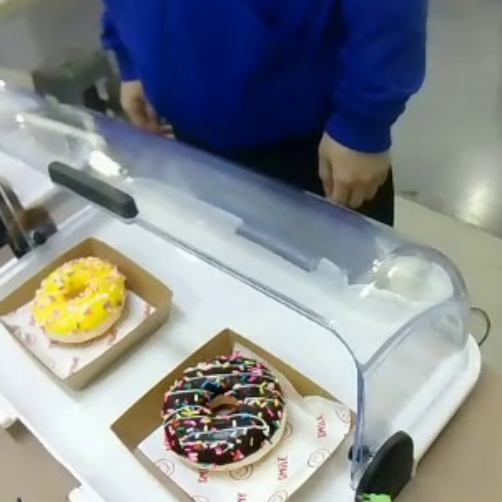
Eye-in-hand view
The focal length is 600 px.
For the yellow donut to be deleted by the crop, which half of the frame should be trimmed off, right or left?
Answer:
Left.
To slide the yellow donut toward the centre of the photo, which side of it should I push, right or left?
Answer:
Left.
